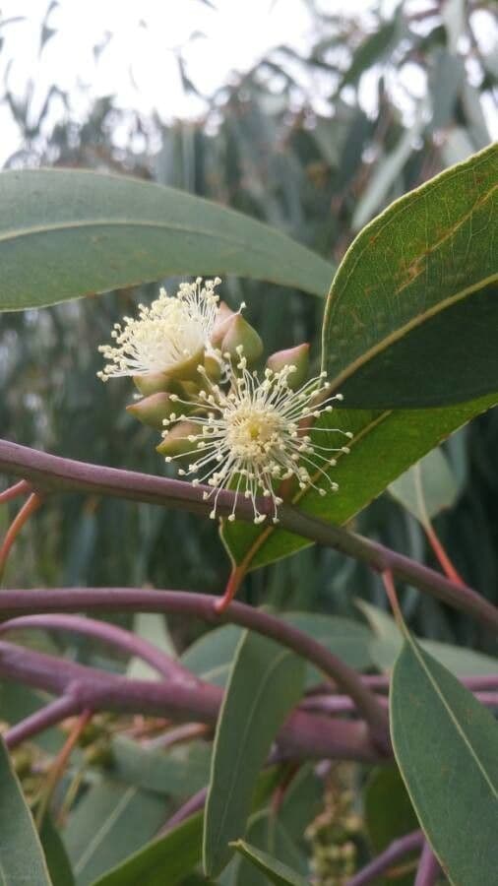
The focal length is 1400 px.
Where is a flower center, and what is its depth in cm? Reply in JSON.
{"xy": [253, 432], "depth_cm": 19.7}
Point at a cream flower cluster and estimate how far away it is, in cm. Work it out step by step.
Pixel: (226, 410)
Opposite edges: (126, 317), (325, 494)
Apparent size = √((325 − 126)² + (494 − 317)²) = 266 px
Real size ≈ 3.8 cm
Distance = focal length × real size ÷ apparent size = 1400 × 3.8 ÷ 266 = 20.0 cm
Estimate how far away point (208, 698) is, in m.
0.250
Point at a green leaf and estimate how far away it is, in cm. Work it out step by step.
Pixel: (246, 738)
Opposite edges: (209, 874), (272, 642)
Apparent size = √((272 − 209)² + (874 − 642)²) = 240 px
Real size ≈ 3.9 cm
Distance = focal length × real size ÷ apparent size = 1400 × 3.9 ÷ 240 = 22.8 cm
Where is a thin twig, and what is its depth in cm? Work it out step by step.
Pixel: (60, 766)
Opposite edges: (36, 826), (85, 711)
Apparent size = √((85 − 36)² + (826 − 711)²) = 125 px
Real size ≈ 2.2 cm
Distance = focal length × real size ÷ apparent size = 1400 × 2.2 ÷ 125 = 24.6 cm
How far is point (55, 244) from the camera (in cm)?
21.6
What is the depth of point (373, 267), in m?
0.185
